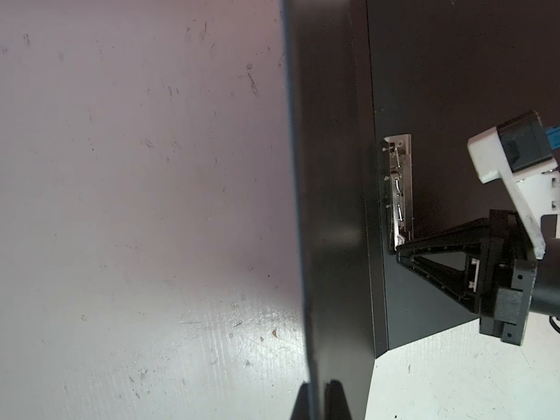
Please give distance of the spot at pixel 230,396 from the spot at pixel 221,116. Measure in millimetres.
226 mm
The spot at pixel 203,154 — depth (millimetres)?
244 mm
Looking from the camera, how much further away is the spot at pixel 502,416 than the spot at pixel 209,245 (millimetres)?
116 mm
In this picture, how far from the camera is the spot at pixel 246,51 (millimetres)?
241 mm
what depth is the spot at pixel 230,396 at
Measure in millimetres.
277 mm
what depth is the spot at pixel 129,392 at
Measure in millimetres.
256 mm
